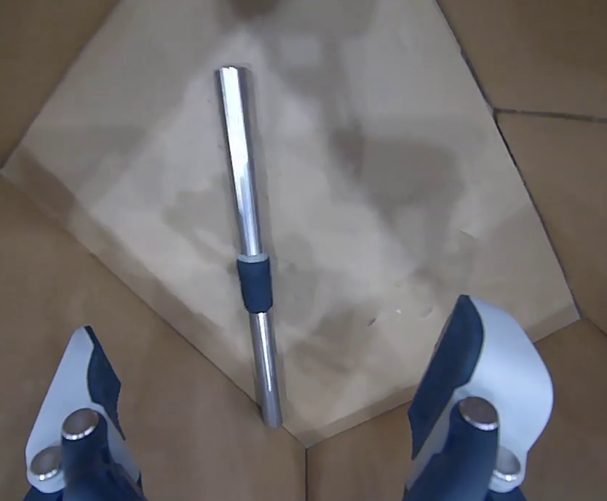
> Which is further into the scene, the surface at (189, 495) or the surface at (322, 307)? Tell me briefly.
Probably the surface at (322, 307).
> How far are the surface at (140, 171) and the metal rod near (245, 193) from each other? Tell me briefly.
Just about 6.2 cm.
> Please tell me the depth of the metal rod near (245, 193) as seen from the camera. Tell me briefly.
It's about 18.4 cm away.
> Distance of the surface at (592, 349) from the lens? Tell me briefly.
Somewhere near 20.8 cm.
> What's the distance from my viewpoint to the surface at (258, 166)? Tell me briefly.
It's about 19.3 cm away.
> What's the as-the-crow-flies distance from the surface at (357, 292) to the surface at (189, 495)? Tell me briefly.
Best guess: 14.6 cm.
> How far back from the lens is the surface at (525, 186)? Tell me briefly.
Its depth is about 19.6 cm.
